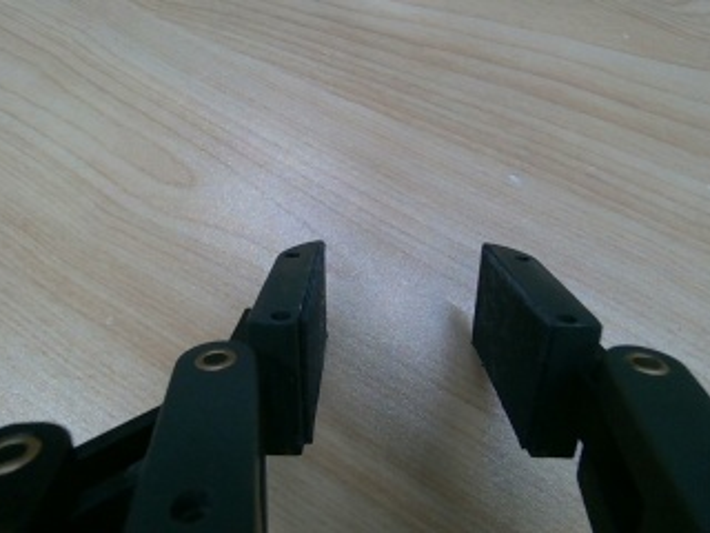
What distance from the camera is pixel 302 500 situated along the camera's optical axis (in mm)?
94

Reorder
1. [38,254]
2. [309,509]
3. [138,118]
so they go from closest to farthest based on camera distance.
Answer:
1. [309,509]
2. [38,254]
3. [138,118]

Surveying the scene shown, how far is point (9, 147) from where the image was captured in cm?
13.3

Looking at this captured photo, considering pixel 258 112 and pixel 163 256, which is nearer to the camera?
pixel 163 256

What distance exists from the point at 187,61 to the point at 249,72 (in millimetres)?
20

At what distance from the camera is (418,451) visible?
9.9 cm

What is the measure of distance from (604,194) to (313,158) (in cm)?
8.0

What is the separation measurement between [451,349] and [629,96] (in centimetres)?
10.2

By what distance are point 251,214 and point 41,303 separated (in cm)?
5.3

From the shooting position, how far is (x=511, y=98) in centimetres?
14.5

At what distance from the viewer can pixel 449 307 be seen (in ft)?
0.37

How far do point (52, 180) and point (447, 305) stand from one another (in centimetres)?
10.8

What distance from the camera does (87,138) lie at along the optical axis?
0.14m

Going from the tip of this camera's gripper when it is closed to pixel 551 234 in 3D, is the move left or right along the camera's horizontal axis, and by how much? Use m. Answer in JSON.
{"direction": "right", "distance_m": 0.040}

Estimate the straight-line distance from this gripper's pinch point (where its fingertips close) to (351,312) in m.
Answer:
0.01

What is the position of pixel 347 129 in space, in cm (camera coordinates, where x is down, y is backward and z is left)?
(-3.9, -13.8, 0.2)

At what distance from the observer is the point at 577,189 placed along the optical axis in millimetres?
130

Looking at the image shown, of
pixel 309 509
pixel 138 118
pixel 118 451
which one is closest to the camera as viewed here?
pixel 118 451

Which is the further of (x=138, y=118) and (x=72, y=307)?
(x=138, y=118)

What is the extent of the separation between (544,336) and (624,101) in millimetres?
112

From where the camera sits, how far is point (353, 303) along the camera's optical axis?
0.373ft

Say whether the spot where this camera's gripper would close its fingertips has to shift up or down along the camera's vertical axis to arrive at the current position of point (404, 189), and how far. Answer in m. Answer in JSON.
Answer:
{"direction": "up", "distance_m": 0.027}

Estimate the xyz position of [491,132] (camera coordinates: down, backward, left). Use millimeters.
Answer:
(-39, -139, -40)

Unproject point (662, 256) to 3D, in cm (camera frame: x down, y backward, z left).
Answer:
(-0.3, -12.1, -7.8)

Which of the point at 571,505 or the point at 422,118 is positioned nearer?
the point at 571,505

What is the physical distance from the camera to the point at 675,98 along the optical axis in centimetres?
14.6

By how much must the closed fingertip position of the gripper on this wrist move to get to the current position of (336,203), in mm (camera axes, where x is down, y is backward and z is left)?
(-23, -14, 16)
